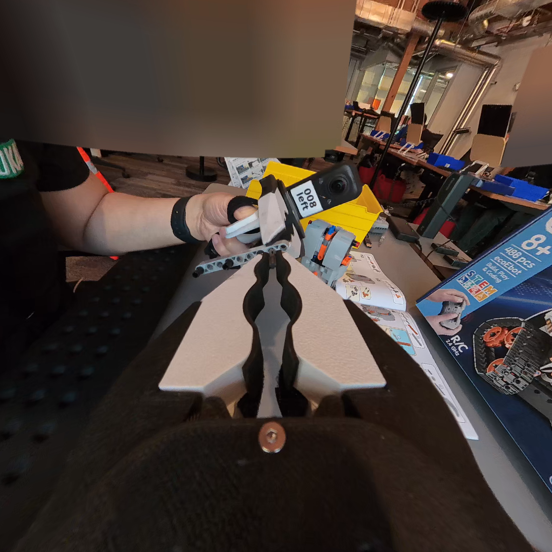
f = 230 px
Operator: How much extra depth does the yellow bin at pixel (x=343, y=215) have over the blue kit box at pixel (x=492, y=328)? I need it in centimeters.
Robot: My estimate is 21.8 cm.
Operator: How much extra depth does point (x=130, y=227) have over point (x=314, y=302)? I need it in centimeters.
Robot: My estimate is 23.4 cm.
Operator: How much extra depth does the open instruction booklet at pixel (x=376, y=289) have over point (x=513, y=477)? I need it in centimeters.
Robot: My estimate is 17.6 cm.
